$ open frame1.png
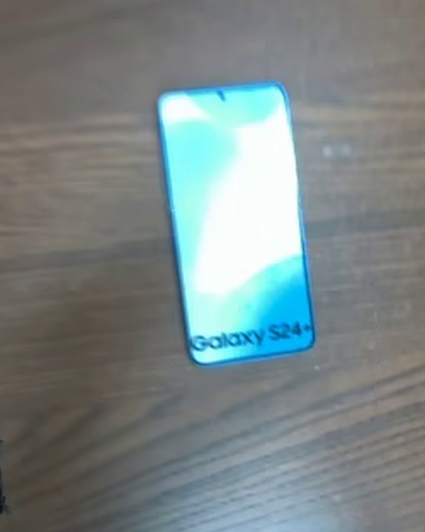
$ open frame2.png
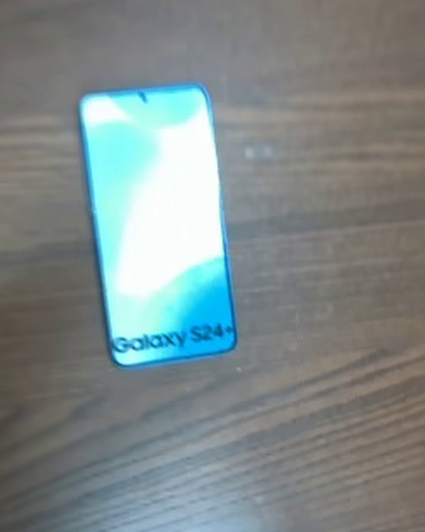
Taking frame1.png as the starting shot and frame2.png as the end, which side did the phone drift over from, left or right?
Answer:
right
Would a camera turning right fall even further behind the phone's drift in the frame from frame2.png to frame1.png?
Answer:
no
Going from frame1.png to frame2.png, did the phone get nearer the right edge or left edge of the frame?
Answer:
left edge
